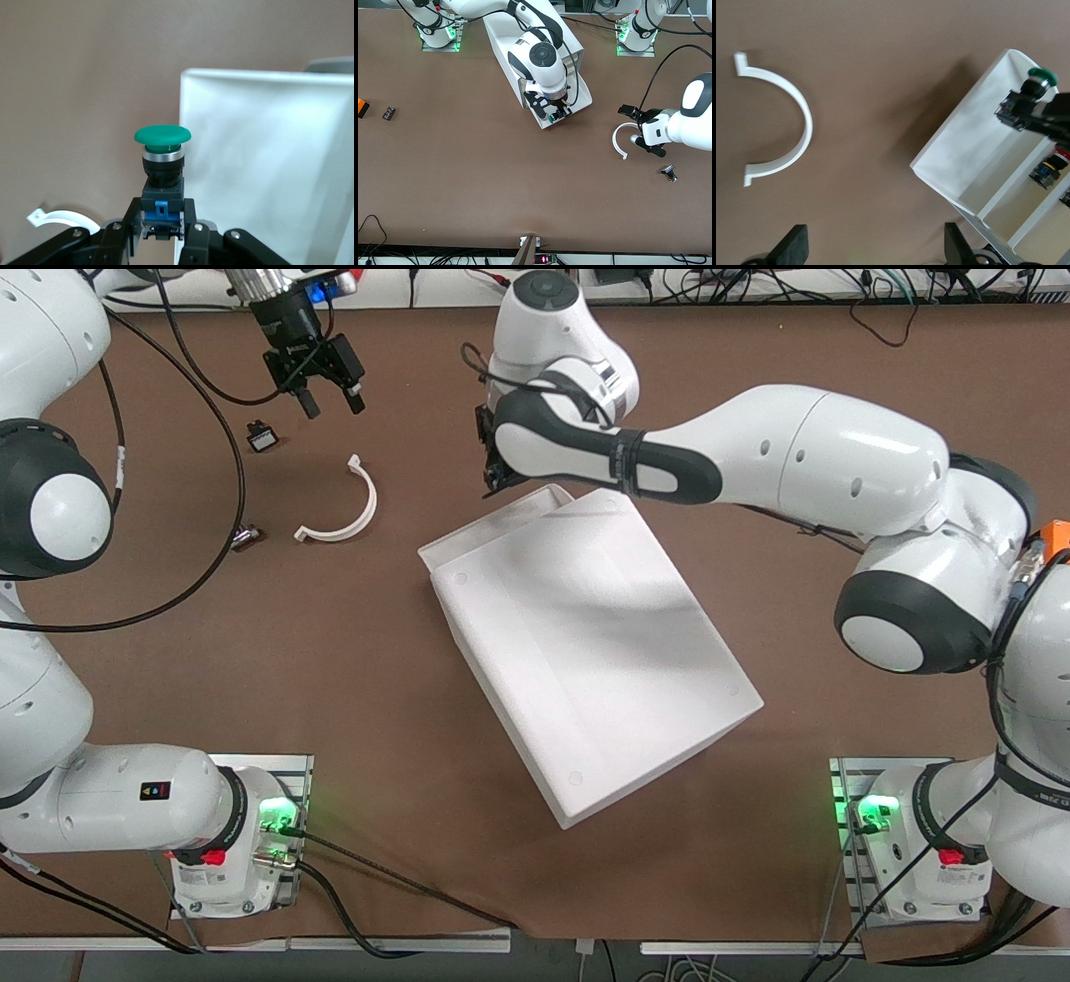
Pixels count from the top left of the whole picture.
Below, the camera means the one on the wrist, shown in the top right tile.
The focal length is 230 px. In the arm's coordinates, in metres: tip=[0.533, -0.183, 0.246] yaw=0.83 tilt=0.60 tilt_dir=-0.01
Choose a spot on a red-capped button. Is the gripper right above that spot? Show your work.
Red-capped button: pixel (1057, 163)
Where the gripper would land: (818, 108)
Gap right in the image ≈ 0.372 m
Gap up in the image ≈ -0.109 m
Image right, in the arm's axes = (cos(yaw), sin(yaw)) = (cos(0.83), sin(0.83)) = (0.675, 0.738)
Image up, in the arm's axes = (-sin(yaw), cos(yaw)) = (-0.738, 0.675)
Move = gap right · image right + gap up · image up = 0.372 · (0.675, 0.738) + (-0.109) · (-0.738, 0.675) = (0.332, 0.201) m
Target = tip + move = (0.533, -0.183) + (0.332, 0.201) = (0.865, 0.018) m
Distance to move = √(0.332² + 0.201²) = 0.388 m
Lined up (within 0.02 m)? 0.388 ≥ 0.02, so no
